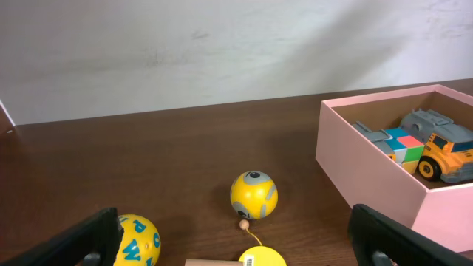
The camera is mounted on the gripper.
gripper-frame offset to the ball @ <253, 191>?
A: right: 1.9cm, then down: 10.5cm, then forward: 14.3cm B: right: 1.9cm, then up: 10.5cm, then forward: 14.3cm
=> A
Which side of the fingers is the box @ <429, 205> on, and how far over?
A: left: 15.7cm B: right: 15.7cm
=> B
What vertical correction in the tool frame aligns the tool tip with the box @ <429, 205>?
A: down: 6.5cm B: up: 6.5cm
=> A
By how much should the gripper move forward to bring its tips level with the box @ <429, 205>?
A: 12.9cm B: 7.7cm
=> B
